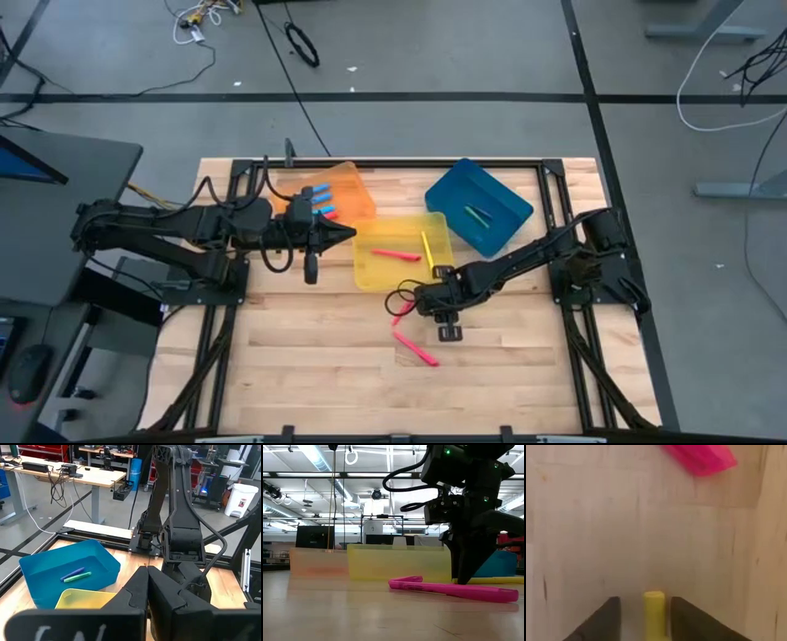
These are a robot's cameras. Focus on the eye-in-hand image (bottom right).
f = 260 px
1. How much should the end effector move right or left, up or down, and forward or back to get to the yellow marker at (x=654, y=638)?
right by 0.3 centimeters, down by 1.3 centimeters, back by 0.4 centimeters
